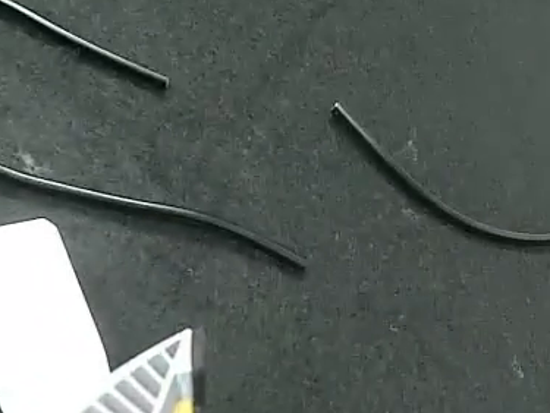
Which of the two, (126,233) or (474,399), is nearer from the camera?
(126,233)

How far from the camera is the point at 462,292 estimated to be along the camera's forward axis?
23.2 cm

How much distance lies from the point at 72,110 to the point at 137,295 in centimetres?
6.1

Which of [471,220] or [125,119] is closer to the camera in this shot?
[125,119]

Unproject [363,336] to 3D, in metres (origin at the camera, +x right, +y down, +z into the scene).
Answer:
(0.027, 0.040, 0.205)

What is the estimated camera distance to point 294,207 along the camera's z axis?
218mm

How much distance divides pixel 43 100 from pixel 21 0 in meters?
0.038

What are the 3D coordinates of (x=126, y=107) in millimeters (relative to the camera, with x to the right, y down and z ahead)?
(-47, -31, 208)

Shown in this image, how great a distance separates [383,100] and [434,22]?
0.062m

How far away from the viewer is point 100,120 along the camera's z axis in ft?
0.662

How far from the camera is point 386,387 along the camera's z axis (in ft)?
0.658

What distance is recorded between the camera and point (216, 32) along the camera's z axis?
0.240 m

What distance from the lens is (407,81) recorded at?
0.272 metres

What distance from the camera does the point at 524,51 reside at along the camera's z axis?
1.038 feet

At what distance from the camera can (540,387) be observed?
0.744 feet

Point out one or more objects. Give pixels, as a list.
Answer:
- thin cable [78,186]

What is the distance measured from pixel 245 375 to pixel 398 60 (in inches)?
6.02
